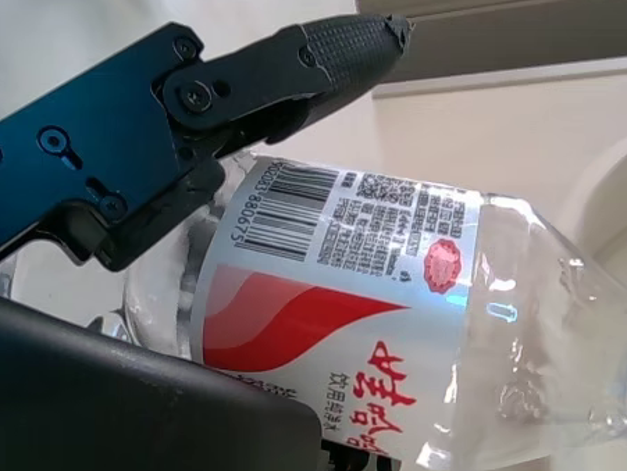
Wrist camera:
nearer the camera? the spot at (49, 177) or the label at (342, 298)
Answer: The spot at (49, 177).
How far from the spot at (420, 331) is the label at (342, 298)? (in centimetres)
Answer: 1.6cm.
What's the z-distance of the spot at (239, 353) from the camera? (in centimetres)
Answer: 8.5cm.
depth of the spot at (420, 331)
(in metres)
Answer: 0.083m.
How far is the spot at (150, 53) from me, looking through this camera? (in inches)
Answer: 3.1in.
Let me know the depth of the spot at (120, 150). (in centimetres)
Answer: 7.0cm.
